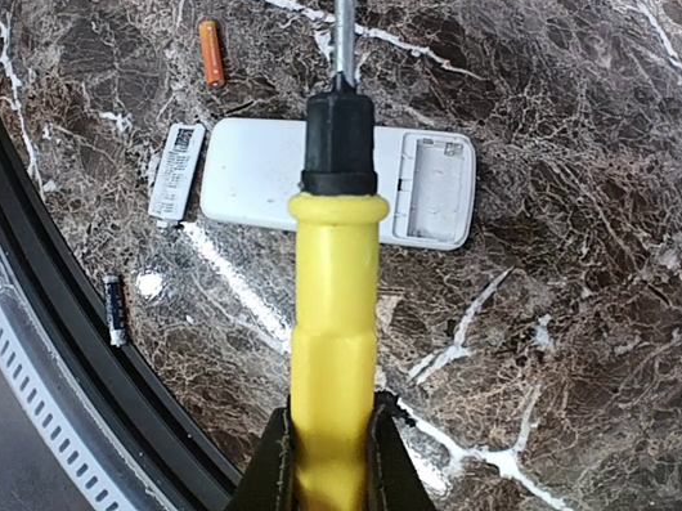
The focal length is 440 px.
Question: Is the orange battery at (211,52) neither left of the centre nor in the exact middle of the photo?
[A] no
[B] yes
Answer: A

Question: If you guide a person sharing the camera's view toward the labelled cover at (176,170) by clock directions, with 12 straight ahead, is it closer to 3 o'clock or 9 o'clock?
[A] 9 o'clock
[B] 3 o'clock
Answer: A

Question: If the gripper is at the image centre, which way, left or right, must it move in the image to reach the labelled cover at (176,170)?
[A] right
[B] left
Answer: B

